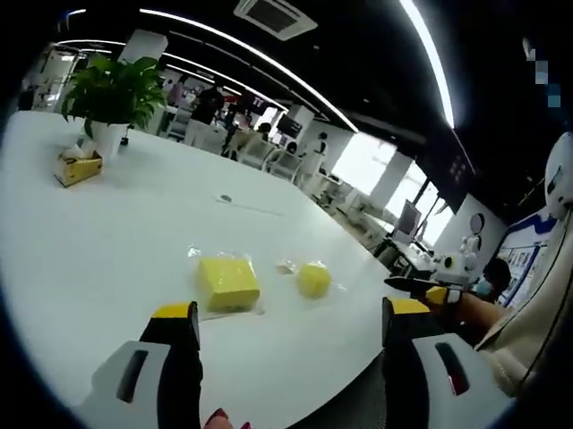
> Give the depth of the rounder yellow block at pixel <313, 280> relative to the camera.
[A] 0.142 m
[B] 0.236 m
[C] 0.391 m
[C] 0.391 m
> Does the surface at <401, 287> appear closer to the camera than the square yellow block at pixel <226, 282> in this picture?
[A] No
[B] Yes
[A] No
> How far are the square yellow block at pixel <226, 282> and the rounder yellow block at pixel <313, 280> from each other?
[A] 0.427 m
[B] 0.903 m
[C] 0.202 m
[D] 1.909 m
[C] 0.202 m
